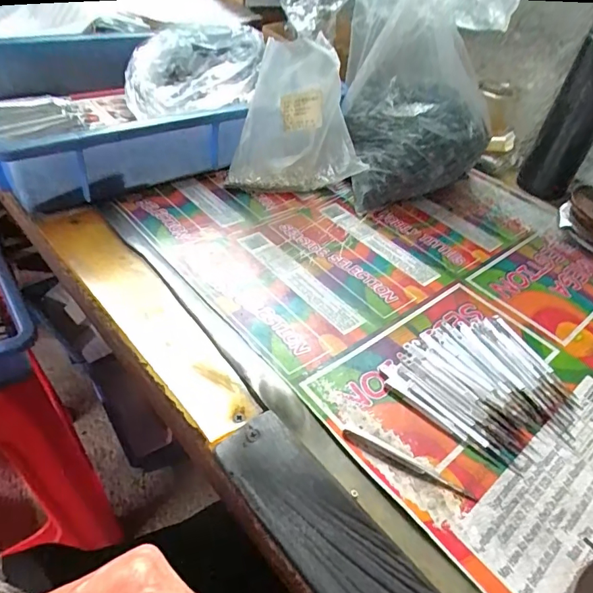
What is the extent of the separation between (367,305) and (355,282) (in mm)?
31

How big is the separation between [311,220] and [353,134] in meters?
0.130

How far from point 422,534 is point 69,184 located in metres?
0.427

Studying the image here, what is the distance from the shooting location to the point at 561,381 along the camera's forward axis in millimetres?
379

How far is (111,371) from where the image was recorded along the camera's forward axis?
39.71 inches

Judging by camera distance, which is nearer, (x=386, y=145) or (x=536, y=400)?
(x=536, y=400)

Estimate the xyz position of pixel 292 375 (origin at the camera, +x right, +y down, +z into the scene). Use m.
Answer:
(-0.003, 0.059, 0.347)

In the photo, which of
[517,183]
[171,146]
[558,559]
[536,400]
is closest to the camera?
[558,559]

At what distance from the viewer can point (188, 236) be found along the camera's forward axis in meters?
0.461

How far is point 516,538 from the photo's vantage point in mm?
285

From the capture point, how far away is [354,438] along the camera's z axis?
316 millimetres

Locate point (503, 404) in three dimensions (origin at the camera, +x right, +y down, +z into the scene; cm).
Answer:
(15.0, 7.9, 33.8)

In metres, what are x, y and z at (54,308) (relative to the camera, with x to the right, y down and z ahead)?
(-0.603, 0.030, 1.158)

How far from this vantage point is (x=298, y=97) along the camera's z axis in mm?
471

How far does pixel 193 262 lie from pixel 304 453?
0.695 feet

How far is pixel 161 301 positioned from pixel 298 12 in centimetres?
44.1

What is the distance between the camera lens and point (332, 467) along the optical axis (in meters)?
0.300

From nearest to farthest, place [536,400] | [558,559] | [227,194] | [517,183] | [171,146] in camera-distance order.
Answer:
[558,559]
[536,400]
[171,146]
[227,194]
[517,183]

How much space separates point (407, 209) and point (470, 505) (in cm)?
34.5

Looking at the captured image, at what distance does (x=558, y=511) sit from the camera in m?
0.301

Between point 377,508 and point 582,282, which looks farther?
point 582,282

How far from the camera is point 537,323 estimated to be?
17.18 inches

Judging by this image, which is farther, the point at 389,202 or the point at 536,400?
the point at 389,202
